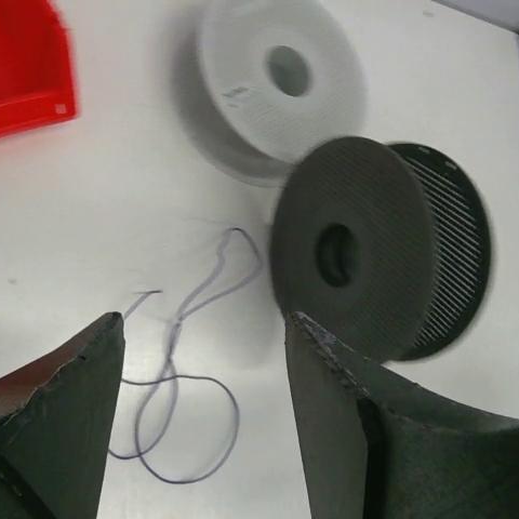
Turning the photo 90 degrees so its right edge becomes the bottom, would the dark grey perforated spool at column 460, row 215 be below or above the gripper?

below

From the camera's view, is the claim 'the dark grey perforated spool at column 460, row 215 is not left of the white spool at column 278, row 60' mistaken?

no

